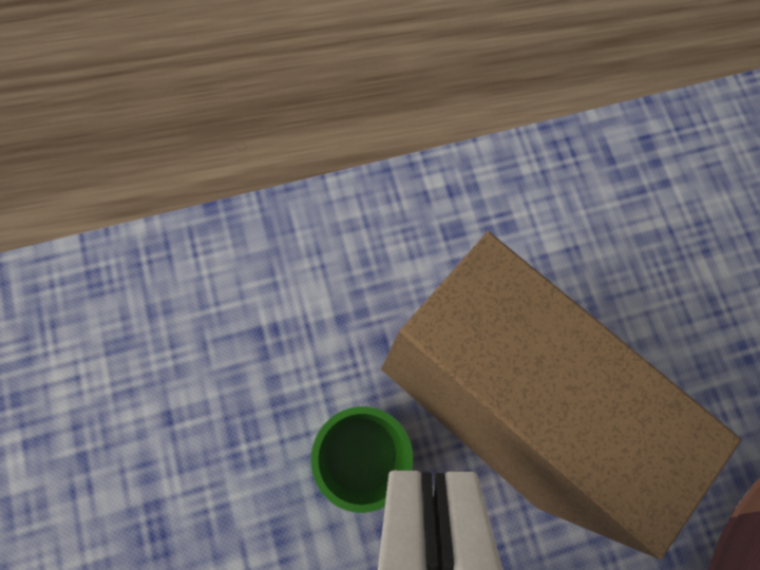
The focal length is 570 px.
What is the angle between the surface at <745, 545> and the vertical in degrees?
72 degrees
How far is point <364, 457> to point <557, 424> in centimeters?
9 centimetres
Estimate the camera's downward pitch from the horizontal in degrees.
75 degrees
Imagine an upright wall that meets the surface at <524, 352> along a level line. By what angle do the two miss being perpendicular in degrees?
0 degrees
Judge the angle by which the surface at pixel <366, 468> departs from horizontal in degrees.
0 degrees
